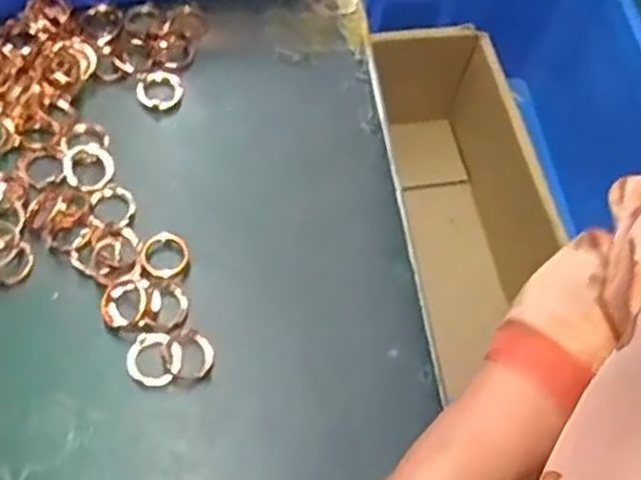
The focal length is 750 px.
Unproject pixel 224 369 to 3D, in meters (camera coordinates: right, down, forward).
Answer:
(-0.052, 0.071, 0.412)

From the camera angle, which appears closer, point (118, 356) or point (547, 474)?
point (547, 474)

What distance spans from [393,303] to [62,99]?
24.3cm

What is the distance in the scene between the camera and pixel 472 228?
899mm

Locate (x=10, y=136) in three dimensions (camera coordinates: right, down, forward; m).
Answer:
(-0.186, -0.062, 0.456)

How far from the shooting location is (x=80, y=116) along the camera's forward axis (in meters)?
0.471

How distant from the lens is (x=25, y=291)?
42.0 centimetres

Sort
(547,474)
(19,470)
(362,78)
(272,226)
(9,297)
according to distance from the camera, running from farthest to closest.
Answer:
(362,78) → (272,226) → (9,297) → (19,470) → (547,474)

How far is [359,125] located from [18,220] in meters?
0.218

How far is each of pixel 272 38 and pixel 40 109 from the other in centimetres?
16.4

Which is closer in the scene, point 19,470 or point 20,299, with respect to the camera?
point 19,470

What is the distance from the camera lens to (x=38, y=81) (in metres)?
0.469

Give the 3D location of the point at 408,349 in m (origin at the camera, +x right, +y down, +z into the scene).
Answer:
(0.050, 0.063, 0.431)

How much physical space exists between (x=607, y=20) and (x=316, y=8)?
0.403 metres

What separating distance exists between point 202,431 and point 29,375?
0.313 ft

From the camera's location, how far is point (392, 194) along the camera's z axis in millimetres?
478

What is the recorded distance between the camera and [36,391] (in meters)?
0.396

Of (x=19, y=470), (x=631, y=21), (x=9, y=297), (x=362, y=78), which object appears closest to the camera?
(x=19, y=470)

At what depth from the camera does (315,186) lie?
479 millimetres

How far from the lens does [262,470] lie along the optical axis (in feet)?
1.287

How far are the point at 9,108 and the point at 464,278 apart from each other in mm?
569

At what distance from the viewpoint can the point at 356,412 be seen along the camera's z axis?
16.21 inches

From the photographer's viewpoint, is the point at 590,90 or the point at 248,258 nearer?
the point at 248,258
